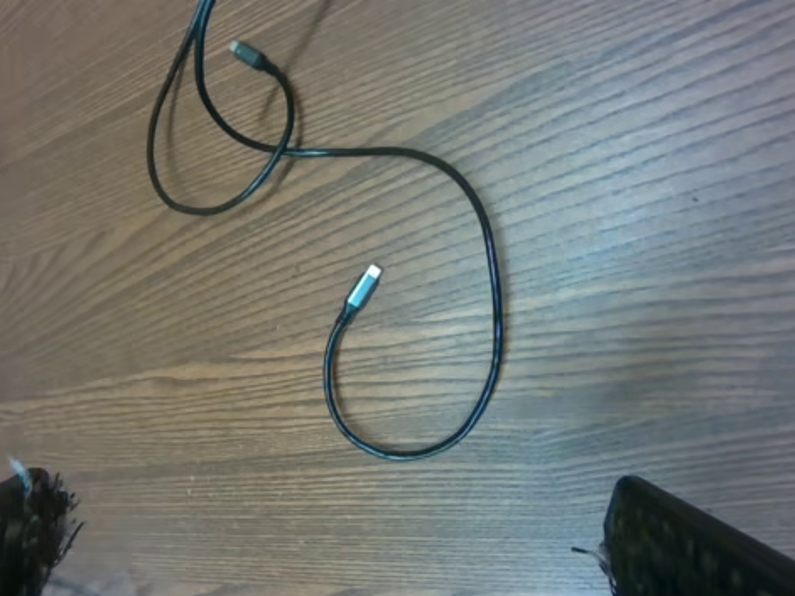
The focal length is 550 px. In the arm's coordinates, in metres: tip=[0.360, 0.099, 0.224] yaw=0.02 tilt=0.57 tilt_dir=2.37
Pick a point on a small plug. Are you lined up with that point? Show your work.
Small plug: at (243, 51)
Going straight down, the gripper lands at: (516, 353)
Gap right in the image ≈ -0.178 m
Gap up in the image ≈ 0.196 m
Image right, in the arm's axes = (cos(yaw), sin(yaw)) = (cos(0.02), sin(0.02)) = (1.000, 0.020)
Image up, in the arm's axes = (-sin(yaw), cos(yaw)) = (-0.020, 1.000)
Move = gap right × image right + gap up × image up = -0.178 × (1.000, 0.020) + 0.196 × (-0.020, 1.000) = (-0.182, 0.192) m
New position = tip + move = (0.360, 0.099) + (-0.182, 0.192) = (0.178, 0.291) m
Distance to move = √((-0.182)² + 0.192²) = 0.265 m
Lined up (within 0.02 m)? 0.265 ≥ 0.02, so no
